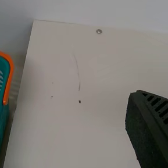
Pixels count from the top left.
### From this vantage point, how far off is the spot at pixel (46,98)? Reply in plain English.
I'd say 0.468 m.

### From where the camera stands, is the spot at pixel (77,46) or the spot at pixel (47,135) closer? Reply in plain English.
Closer: the spot at pixel (47,135)

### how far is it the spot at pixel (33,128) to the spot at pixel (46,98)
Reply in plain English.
Looks like 0.071 m.

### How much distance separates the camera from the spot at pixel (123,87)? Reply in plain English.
Looks like 0.509 m.

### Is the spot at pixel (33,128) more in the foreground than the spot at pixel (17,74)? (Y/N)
Y.

